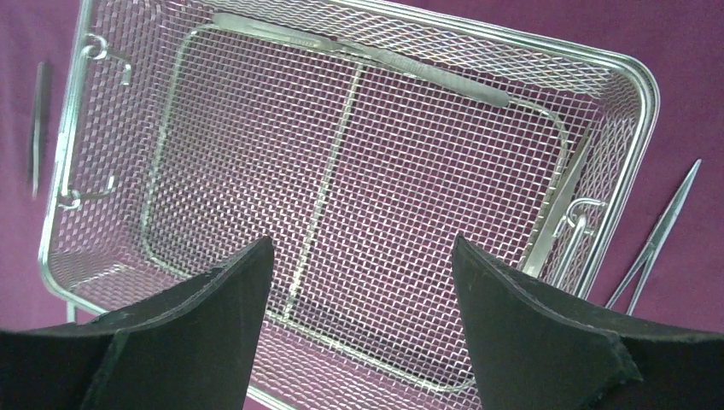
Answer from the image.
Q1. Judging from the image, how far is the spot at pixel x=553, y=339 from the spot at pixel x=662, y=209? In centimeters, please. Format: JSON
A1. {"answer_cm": 21.4}

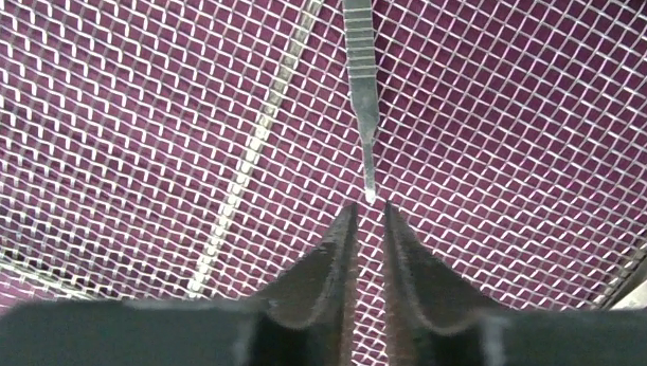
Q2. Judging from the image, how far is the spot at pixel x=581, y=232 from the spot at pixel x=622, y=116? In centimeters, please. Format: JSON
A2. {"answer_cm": 4.6}

